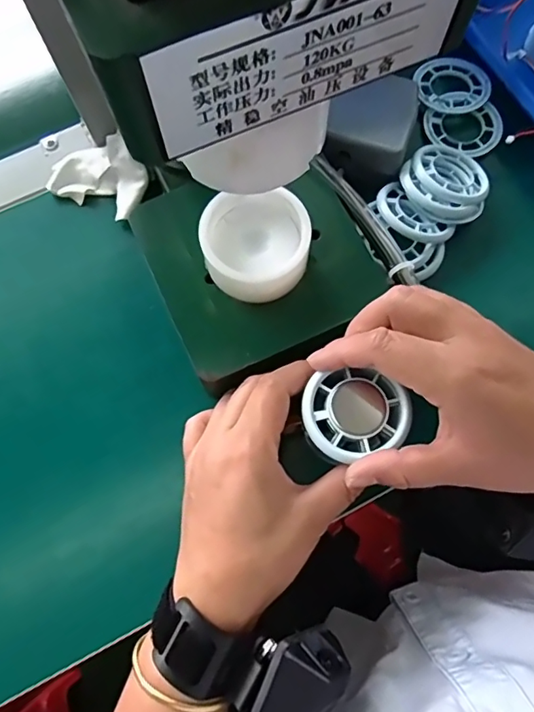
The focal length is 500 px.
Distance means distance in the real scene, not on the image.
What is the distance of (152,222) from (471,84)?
275 mm

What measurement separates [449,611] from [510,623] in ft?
0.134

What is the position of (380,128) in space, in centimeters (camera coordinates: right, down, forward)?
(7.7, -15.5, 33.9)

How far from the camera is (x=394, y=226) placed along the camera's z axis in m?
0.331

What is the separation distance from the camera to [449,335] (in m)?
0.232

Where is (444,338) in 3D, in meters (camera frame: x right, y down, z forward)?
(0.083, -0.008, 0.234)

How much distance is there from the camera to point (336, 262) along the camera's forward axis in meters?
0.300

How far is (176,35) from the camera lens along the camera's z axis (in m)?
0.097

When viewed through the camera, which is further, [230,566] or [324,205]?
[324,205]

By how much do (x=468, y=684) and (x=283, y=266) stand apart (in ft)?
0.738

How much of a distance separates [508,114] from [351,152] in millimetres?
133

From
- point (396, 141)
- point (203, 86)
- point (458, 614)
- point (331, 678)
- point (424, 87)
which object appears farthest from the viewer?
point (424, 87)

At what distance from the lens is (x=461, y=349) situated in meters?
0.225

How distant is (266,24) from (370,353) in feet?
0.521

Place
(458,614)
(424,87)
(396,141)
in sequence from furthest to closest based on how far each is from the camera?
(424,87) → (396,141) → (458,614)

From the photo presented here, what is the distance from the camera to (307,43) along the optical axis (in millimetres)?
109

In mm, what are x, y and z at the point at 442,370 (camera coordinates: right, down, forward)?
(78, 6, 223)

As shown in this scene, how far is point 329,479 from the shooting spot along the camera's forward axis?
0.256m

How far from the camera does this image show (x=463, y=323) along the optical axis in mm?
237

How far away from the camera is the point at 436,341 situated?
9.23 inches

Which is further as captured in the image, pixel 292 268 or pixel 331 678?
pixel 292 268

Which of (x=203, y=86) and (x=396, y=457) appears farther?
(x=396, y=457)

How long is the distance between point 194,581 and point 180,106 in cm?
20.6
